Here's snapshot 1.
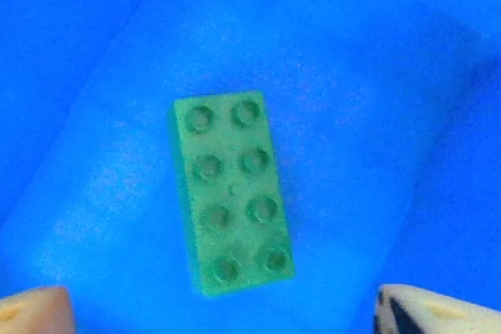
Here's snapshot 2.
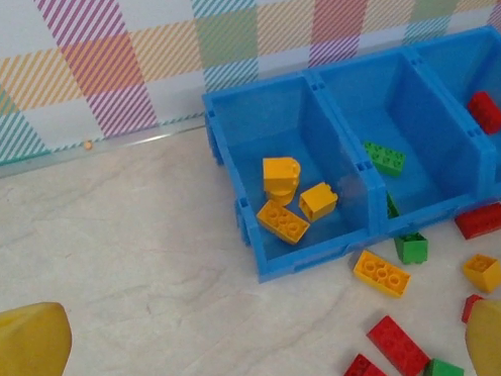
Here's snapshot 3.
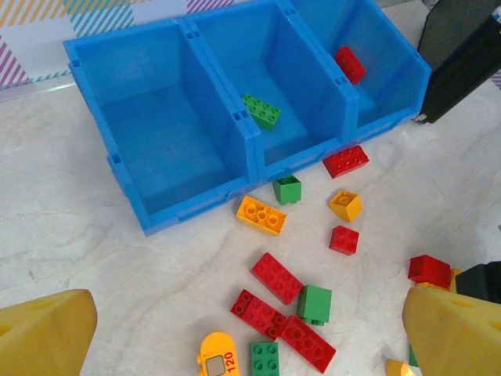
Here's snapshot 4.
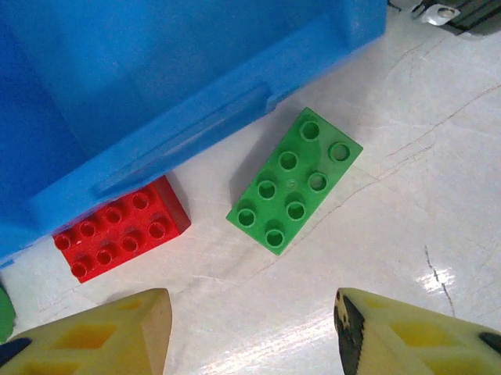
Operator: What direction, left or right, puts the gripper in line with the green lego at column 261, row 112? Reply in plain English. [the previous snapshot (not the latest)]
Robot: My answer: right.
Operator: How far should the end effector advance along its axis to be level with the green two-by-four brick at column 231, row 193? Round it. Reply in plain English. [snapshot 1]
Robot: That'd be 7 cm.
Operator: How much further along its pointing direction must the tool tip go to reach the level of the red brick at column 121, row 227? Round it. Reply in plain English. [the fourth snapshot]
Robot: Roughly 6 cm.
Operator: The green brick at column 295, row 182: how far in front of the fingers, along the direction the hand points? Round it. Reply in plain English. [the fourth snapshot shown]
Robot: Close to 6 cm.
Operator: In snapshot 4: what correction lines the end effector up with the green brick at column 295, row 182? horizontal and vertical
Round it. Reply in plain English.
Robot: That's 2 cm to the right and 1 cm up.
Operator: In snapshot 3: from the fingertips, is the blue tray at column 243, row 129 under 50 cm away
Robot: yes
